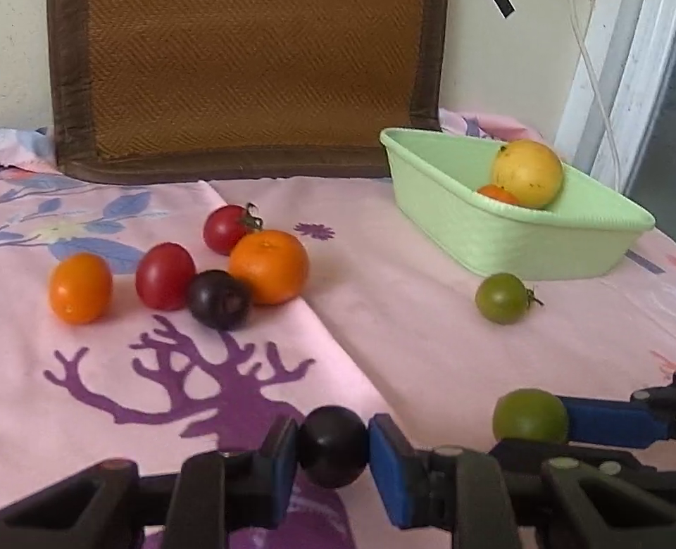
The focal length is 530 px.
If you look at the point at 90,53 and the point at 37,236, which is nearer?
the point at 37,236

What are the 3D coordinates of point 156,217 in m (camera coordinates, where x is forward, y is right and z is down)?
(0.321, -0.116, -0.037)

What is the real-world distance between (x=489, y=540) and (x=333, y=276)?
0.22m

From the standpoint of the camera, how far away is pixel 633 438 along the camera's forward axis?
0.17 meters

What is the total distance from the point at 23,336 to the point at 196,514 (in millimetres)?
172

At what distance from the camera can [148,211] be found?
1.077 ft

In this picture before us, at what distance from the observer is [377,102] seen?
53.1cm

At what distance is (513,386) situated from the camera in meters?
0.23

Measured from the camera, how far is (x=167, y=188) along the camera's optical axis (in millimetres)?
373

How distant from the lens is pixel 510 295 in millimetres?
264

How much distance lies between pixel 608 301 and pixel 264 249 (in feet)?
0.76

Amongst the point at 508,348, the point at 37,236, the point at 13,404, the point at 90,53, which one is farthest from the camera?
the point at 90,53

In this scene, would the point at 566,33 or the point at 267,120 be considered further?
the point at 566,33

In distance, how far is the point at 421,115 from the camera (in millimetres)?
559

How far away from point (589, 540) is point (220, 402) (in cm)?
15.4

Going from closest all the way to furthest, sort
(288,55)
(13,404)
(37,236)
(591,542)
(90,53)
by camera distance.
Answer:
(591,542) → (13,404) → (37,236) → (90,53) → (288,55)

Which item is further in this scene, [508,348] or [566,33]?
[566,33]

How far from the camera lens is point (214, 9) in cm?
41.5

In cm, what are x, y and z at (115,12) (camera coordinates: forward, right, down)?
(38.2, -18.9, -22.8)

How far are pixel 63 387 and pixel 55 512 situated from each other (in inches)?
4.81

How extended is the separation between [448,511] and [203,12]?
0.44 metres

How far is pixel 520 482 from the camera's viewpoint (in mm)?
92

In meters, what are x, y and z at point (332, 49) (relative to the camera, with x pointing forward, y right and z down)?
(0.477, -0.005, -0.218)
